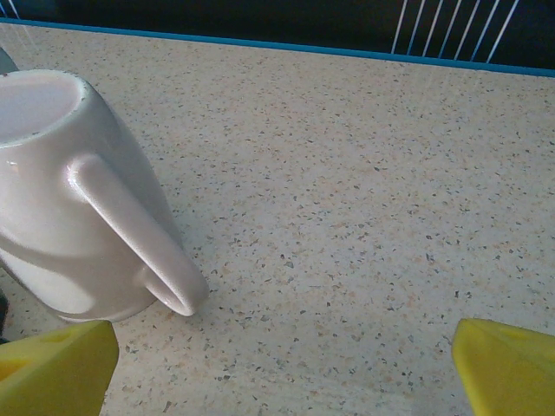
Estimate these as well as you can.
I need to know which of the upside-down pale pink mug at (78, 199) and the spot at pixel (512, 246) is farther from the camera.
Looks like the spot at pixel (512, 246).
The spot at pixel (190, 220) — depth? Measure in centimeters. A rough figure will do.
Roughly 22 centimeters.
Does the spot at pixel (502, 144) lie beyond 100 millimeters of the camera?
yes
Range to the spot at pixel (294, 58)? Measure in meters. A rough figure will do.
About 0.37 meters from the camera.
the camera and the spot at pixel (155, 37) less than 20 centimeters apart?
no
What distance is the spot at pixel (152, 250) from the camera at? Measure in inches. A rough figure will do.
5 inches or so.
